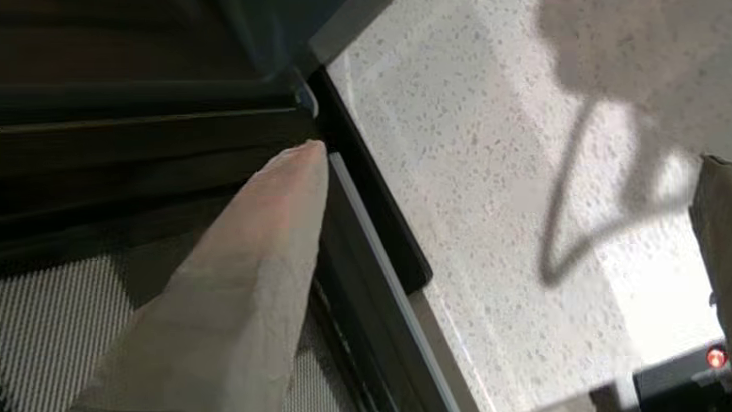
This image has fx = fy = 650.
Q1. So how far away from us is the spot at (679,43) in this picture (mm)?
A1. 288 millimetres

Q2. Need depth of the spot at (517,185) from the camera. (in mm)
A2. 352 millimetres

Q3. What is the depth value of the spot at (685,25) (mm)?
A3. 285 millimetres

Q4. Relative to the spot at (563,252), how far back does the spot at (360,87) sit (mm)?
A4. 58 millimetres

